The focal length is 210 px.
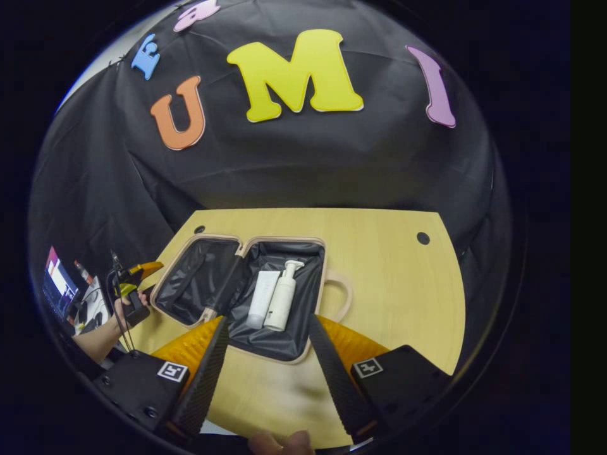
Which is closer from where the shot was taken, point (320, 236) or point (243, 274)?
point (243, 274)

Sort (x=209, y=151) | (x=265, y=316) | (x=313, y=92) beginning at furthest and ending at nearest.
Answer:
(x=209, y=151) > (x=313, y=92) > (x=265, y=316)

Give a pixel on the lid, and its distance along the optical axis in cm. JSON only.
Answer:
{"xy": [188, 281], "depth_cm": 46.9}

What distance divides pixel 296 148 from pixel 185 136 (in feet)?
1.33

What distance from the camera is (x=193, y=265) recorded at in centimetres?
51.9

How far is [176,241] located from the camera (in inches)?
26.24

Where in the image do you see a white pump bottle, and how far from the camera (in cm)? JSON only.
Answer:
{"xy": [282, 297], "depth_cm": 38.5}

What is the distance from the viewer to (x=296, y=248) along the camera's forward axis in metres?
0.50

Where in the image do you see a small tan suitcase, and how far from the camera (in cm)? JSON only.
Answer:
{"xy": [322, 278], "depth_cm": 40.8}

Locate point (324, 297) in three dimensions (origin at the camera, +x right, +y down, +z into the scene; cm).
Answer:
(5.4, 18.4, 43.3)

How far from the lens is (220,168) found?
2.075ft

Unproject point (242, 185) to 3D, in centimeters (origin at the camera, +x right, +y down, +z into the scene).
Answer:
(-21.6, -17.4, 67.6)

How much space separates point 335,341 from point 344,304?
0.33m

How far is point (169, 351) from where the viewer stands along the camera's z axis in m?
0.07

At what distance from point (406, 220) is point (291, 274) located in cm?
44.8

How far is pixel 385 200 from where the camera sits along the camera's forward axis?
25.42 inches

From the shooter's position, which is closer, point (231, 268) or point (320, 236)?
point (231, 268)

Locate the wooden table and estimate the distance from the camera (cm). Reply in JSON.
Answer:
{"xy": [399, 284], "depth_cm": 43.7}

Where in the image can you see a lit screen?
(58, 281)

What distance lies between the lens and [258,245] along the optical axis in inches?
20.71

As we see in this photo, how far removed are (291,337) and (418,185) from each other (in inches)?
24.23

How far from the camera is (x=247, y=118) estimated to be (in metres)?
0.50
